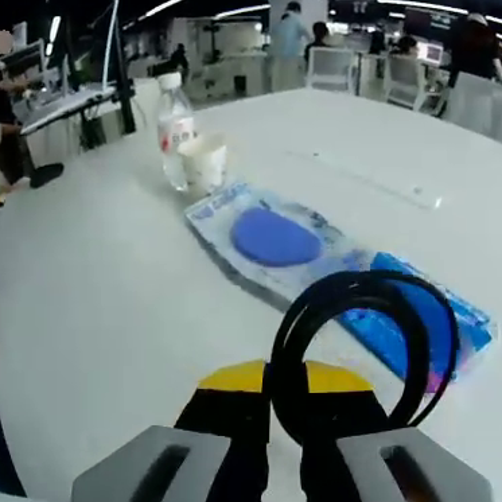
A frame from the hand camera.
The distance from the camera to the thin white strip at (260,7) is 434.7 centimetres.
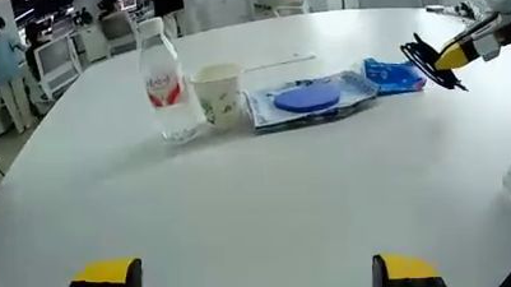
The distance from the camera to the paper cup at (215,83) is 34.1 centimetres.
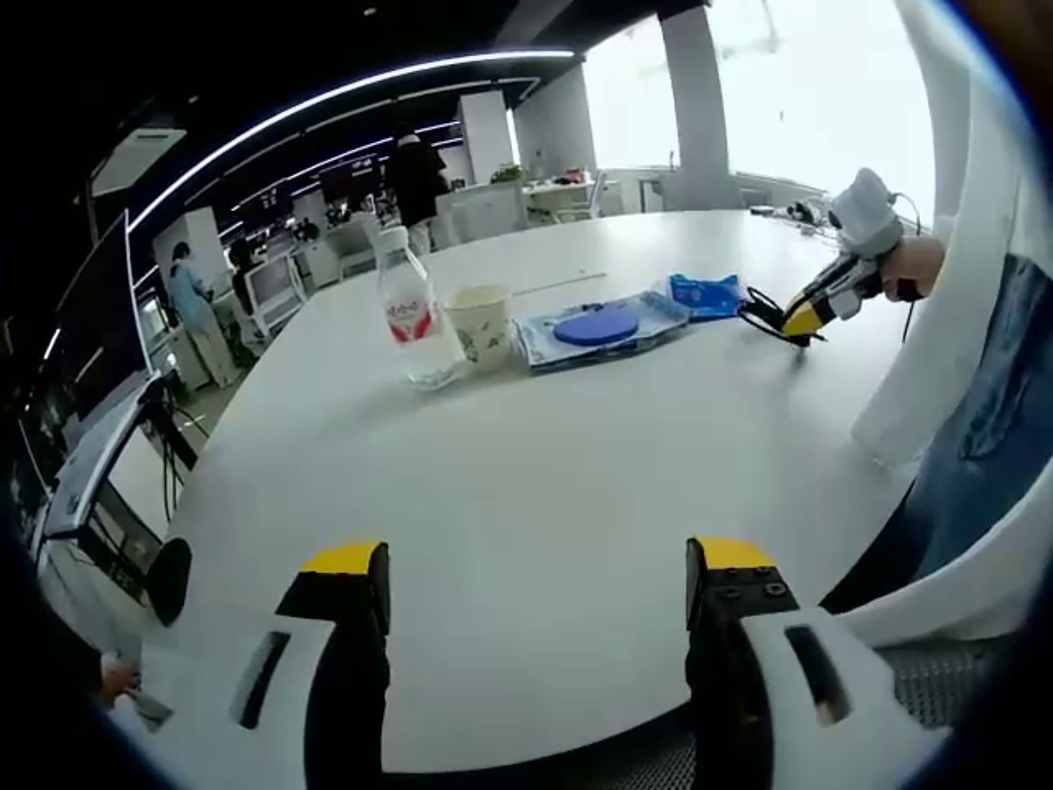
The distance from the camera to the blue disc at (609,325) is 41.3 centimetres.
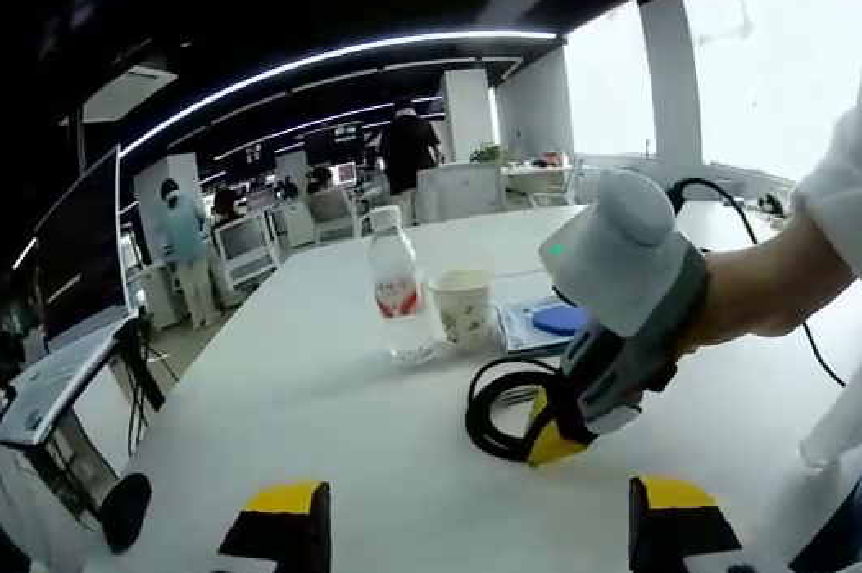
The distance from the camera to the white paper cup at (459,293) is 36.0 centimetres.
